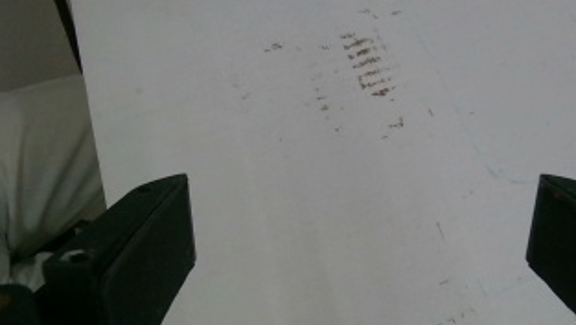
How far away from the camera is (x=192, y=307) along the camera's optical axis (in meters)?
0.284

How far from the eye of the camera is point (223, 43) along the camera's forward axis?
14.45 inches

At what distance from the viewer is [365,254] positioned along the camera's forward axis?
0.301 metres

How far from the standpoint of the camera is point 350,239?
30.5 centimetres

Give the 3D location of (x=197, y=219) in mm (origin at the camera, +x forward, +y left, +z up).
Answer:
(307, 67, -43)

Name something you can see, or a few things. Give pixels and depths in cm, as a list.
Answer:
- bare white mat (302,179): 32.2 cm

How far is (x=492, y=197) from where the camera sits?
0.322m

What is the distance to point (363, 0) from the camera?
39.3 centimetres

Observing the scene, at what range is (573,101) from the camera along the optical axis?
0.362 meters

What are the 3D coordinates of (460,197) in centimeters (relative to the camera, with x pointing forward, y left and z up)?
(32.1, -14.4, -2.9)

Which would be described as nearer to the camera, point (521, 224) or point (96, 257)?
point (96, 257)

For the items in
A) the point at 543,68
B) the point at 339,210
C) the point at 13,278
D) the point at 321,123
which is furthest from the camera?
the point at 13,278

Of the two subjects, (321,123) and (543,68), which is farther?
(543,68)

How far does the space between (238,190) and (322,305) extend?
4.26 inches

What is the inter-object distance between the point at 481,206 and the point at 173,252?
296 mm

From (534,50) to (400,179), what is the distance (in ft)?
0.684

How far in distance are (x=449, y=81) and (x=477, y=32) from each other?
7.2cm

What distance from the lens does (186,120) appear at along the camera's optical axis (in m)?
0.337
